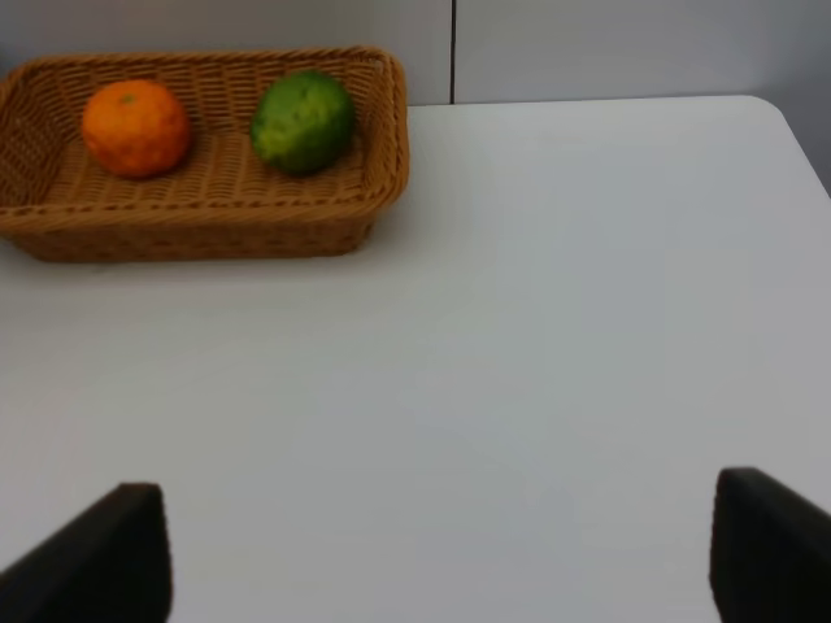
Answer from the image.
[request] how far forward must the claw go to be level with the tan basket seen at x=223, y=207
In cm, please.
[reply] 38.2 centimeters
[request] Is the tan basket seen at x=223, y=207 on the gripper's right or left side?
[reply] left
